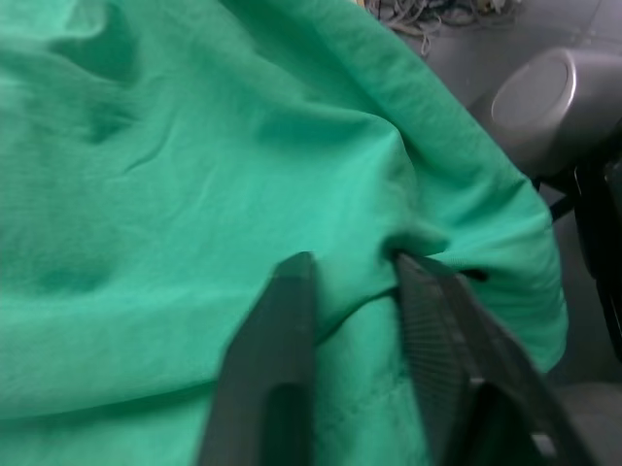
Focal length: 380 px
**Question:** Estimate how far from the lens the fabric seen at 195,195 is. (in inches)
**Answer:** 4.5

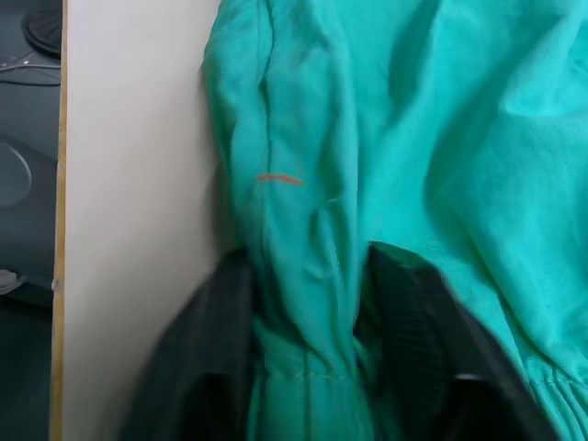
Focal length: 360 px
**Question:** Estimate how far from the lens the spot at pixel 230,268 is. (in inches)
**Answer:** 3.1

